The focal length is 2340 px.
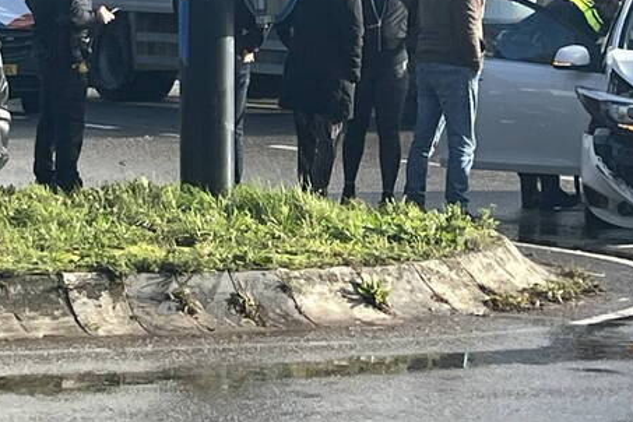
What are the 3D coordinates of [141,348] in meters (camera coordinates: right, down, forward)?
(-0.71, 0.56, 9.53)

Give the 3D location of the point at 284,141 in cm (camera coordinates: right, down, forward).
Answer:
(-31, -66, 2229)

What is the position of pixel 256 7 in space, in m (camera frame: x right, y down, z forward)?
(-0.33, -1.11, 12.78)

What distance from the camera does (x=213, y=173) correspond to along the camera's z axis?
1240 cm

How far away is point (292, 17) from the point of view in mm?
14390

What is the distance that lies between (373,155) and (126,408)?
13072 mm

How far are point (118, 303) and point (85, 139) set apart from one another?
39.3 ft

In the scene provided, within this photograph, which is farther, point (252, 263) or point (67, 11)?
point (67, 11)

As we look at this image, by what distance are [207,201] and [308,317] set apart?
177cm

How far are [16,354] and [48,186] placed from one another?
477 cm

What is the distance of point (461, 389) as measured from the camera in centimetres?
860

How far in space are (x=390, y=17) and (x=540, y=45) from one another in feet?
5.69

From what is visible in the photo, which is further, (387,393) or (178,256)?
(178,256)

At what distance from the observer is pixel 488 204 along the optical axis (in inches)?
659

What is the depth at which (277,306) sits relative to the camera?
10.4 meters

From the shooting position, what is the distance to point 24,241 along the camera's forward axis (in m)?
10.8

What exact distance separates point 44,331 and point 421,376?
1.83m

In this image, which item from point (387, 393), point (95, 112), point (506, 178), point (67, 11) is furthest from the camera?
point (95, 112)

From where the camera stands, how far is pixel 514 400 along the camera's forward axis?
8.37m

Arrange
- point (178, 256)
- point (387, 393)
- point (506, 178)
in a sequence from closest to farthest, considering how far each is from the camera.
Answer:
1. point (387, 393)
2. point (178, 256)
3. point (506, 178)

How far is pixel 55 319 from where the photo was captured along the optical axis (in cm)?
993

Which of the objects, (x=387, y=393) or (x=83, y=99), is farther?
(x=83, y=99)

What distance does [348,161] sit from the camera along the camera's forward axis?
15293mm
